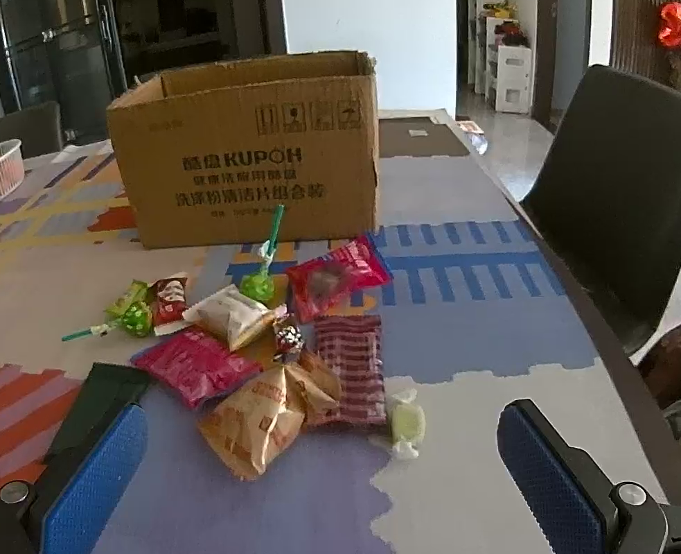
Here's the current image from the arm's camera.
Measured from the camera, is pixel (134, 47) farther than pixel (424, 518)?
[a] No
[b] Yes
b
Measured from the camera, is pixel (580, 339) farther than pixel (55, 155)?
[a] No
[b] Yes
a
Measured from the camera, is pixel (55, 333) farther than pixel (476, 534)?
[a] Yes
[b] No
a
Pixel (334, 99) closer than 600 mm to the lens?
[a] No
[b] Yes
b
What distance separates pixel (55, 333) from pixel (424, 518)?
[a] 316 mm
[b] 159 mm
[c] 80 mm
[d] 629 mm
a
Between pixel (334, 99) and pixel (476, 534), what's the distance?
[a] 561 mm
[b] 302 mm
b
